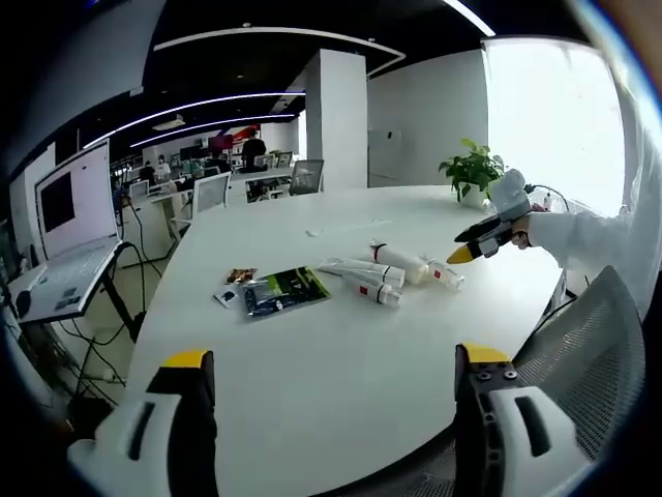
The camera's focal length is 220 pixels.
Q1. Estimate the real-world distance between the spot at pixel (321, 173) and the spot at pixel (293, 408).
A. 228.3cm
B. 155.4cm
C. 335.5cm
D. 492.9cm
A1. A.

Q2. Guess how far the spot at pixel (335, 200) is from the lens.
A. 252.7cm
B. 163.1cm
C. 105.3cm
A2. C.

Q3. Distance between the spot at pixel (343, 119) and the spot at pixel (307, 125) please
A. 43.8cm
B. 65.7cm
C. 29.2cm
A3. B.

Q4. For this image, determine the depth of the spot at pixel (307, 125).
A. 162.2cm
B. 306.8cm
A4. B.

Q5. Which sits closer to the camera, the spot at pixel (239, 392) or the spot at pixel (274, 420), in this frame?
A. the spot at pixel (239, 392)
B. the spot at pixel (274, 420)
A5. B.

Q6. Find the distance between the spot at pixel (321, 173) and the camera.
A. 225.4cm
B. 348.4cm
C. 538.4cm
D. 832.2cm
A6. A.

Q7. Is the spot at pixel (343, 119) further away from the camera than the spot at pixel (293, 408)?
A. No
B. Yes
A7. B.

